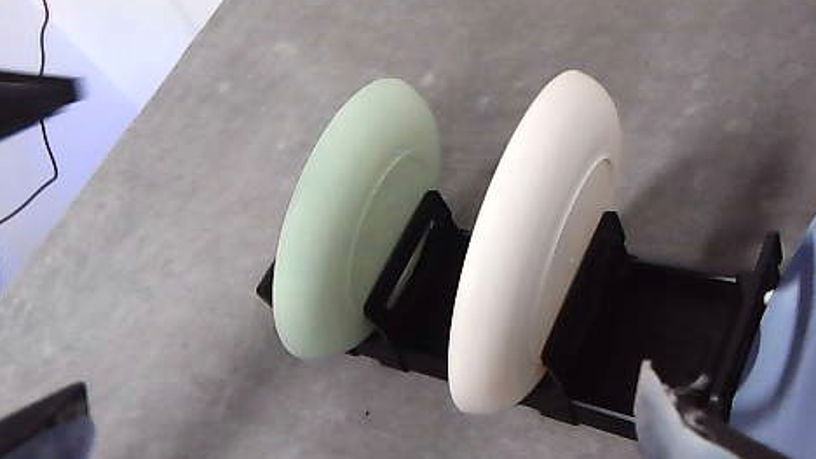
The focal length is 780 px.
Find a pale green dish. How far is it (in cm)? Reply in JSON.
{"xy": [372, 164], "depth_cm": 46.6}
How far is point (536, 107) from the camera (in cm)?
37.6
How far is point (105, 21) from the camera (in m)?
1.430
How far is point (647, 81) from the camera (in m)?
0.620
